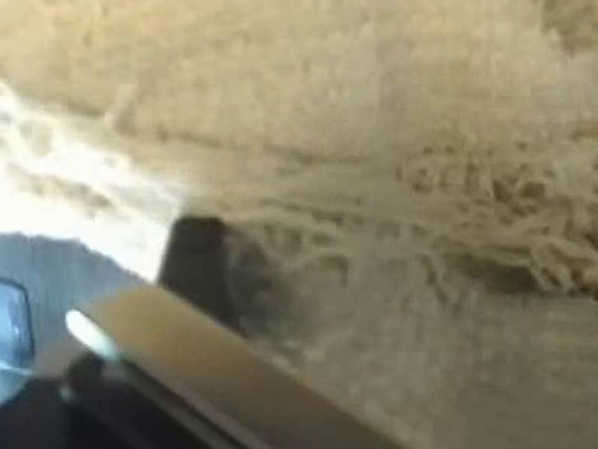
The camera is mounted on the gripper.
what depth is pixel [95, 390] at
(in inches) approximately 4.4 in
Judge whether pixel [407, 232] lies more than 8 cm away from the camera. yes
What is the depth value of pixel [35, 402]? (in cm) approximately 11.6 cm
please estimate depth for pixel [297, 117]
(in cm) approximately 15.9 cm
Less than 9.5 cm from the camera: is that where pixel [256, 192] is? no
